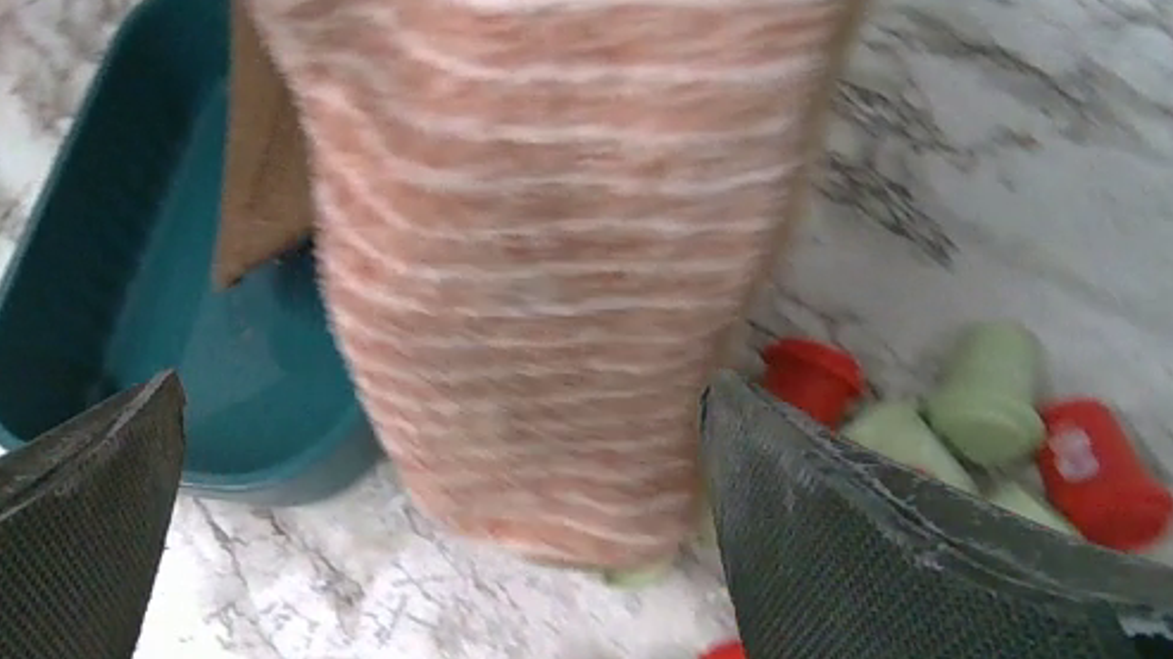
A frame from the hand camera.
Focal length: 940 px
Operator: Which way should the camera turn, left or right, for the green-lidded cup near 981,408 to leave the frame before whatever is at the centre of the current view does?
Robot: left
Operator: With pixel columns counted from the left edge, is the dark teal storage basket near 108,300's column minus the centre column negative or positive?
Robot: negative
